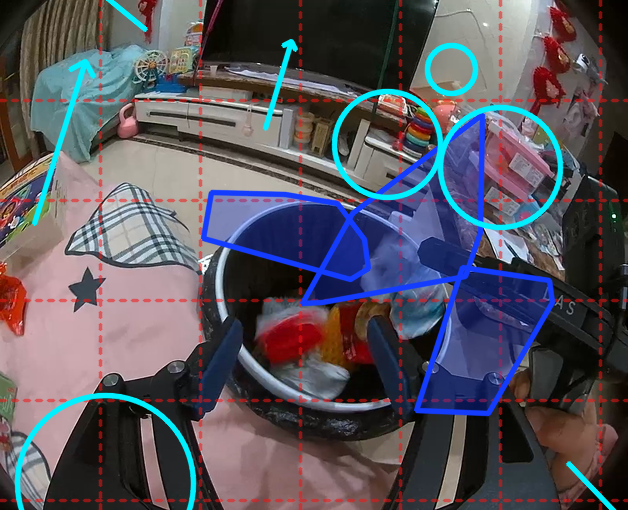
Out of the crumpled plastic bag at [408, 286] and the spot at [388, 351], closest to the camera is the spot at [388, 351].
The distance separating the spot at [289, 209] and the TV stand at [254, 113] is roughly 1057mm.
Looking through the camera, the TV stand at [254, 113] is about 1028mm away.
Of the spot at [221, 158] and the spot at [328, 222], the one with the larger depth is the spot at [221, 158].
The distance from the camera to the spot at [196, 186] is 1040mm.
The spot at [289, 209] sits 237mm from the camera.
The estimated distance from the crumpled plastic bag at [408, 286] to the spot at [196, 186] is 1100mm.
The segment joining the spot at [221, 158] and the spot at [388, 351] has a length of 1356mm.
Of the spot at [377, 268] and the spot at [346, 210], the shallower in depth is the spot at [377, 268].
